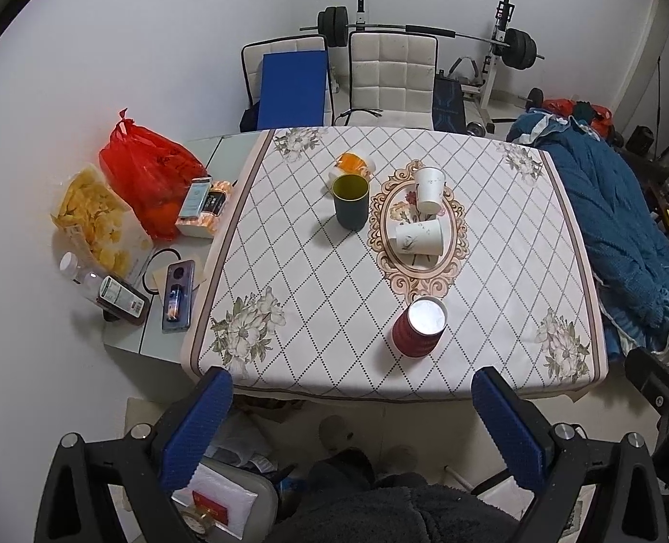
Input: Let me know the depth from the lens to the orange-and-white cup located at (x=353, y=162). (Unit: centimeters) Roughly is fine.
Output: 61 centimeters
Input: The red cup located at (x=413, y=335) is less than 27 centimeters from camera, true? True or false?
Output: false
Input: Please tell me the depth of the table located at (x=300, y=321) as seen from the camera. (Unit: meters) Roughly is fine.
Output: 0.53 meters
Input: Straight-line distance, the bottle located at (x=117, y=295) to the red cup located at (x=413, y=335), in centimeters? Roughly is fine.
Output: 56 centimeters
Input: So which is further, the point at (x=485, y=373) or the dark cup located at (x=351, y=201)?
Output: the dark cup located at (x=351, y=201)
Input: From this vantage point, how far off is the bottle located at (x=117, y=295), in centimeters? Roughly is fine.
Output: 47 centimeters
